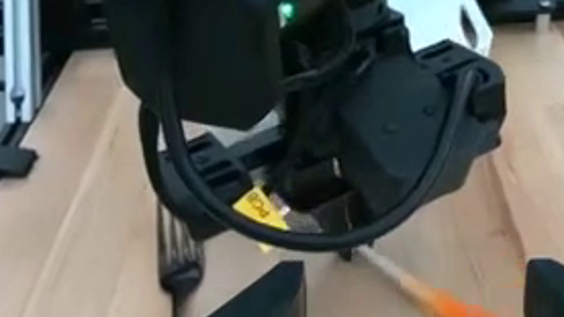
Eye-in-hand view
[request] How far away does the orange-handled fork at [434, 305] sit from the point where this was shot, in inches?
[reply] about 13.3 inches
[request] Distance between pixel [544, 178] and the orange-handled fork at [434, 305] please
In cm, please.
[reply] about 12.7 centimetres
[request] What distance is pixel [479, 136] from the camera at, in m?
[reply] about 0.260 metres
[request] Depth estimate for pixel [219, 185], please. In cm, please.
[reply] about 28.0 centimetres
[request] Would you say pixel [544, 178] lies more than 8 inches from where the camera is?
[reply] yes
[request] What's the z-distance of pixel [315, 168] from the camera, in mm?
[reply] about 290 millimetres
